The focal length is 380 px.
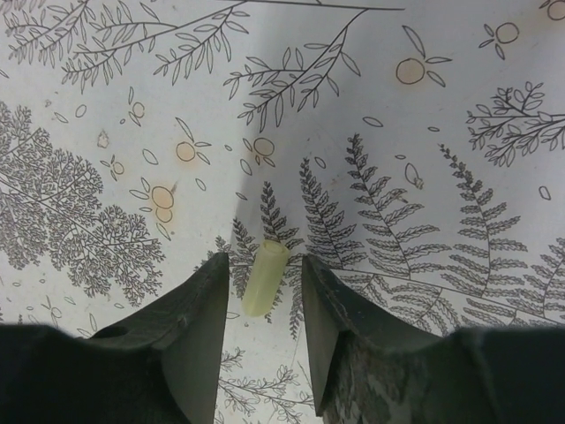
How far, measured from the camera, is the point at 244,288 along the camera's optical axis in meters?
0.17

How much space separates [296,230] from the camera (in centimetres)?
15.0

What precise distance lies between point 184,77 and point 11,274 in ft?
0.51

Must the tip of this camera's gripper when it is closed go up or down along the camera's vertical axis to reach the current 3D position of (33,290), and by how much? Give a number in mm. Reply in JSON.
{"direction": "down", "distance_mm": 24}

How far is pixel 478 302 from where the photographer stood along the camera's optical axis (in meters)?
0.14

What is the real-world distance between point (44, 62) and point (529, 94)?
0.608 feet

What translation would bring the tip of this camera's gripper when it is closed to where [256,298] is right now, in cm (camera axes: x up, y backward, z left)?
(-1.7, -1.0, 0.4)

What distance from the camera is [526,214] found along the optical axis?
126mm

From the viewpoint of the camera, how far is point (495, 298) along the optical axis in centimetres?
13.6

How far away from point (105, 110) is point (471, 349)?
0.17 m

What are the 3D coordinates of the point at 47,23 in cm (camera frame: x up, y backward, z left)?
(7.9, -15.6, 9.9)

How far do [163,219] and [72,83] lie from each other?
7.0 cm

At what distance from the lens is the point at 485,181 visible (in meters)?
0.13

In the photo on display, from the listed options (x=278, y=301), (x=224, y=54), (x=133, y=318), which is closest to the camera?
(x=133, y=318)

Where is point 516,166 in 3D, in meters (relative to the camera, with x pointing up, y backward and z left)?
(0.014, -0.123, -0.073)

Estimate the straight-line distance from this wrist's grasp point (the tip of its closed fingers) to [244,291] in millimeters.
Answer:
24

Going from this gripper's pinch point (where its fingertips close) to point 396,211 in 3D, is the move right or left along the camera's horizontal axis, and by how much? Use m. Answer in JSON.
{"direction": "right", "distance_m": 0.048}

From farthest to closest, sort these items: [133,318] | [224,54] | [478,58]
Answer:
1. [224,54]
2. [478,58]
3. [133,318]

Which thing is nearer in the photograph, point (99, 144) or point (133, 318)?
point (133, 318)

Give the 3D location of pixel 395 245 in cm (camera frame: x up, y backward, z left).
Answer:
(-1.2, -14.1, -4.1)

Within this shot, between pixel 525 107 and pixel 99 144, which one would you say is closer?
pixel 525 107

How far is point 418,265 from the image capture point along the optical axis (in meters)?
0.14

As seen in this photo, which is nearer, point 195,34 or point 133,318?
point 133,318

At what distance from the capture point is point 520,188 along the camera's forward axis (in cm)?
12.4

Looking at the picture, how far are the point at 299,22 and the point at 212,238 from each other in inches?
3.51

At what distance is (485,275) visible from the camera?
0.14 metres

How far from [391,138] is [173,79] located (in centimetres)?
8.5
